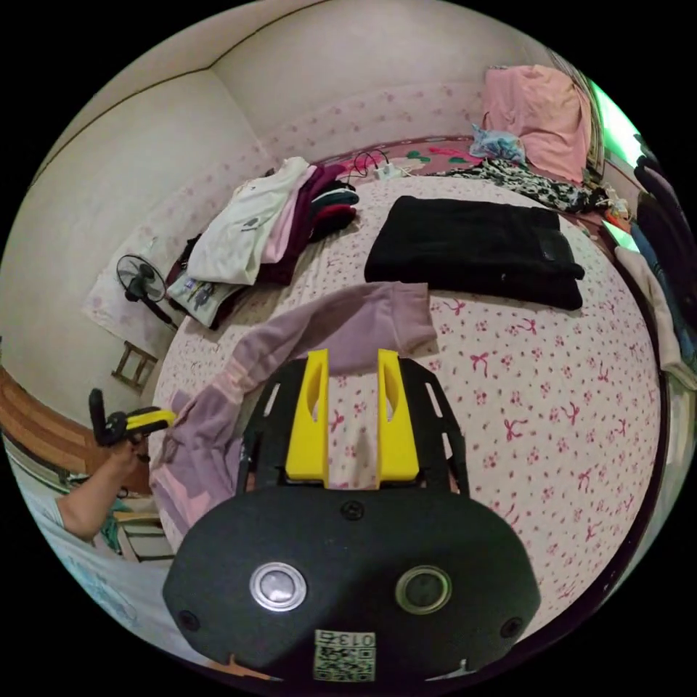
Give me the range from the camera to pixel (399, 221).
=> approx. 350 millimeters
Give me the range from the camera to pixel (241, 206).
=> approx. 354 millimeters
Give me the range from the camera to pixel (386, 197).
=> approx. 503 millimeters
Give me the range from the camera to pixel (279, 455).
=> approx. 64 millimeters
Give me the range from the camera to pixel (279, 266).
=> approx. 404 millimeters
